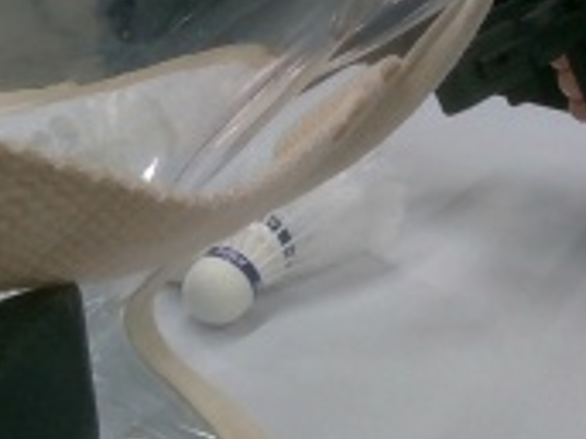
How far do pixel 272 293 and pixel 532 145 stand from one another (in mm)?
293

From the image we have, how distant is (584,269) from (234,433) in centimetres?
20.5

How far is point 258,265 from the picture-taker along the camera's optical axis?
28.5cm

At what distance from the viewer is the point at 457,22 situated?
5.60 inches

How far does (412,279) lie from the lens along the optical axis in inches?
12.64

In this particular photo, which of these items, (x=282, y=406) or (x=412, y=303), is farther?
(x=412, y=303)

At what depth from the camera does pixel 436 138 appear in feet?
1.660

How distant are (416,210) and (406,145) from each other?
4.08 inches

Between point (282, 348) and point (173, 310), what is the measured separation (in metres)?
0.046

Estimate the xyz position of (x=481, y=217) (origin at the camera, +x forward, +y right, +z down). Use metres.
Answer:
(0.388, 0.101, -0.001)

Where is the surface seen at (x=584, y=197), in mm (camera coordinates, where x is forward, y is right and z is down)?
(433, 175, -14)

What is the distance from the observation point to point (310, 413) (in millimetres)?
236

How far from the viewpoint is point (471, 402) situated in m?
0.246

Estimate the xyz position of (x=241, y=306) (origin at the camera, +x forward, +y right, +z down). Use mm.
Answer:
(280, -18, 33)

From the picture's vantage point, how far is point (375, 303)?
301 millimetres

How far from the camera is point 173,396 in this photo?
239 millimetres

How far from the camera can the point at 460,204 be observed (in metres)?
0.405

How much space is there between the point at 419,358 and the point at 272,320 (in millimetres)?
57

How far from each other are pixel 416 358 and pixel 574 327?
0.076 meters
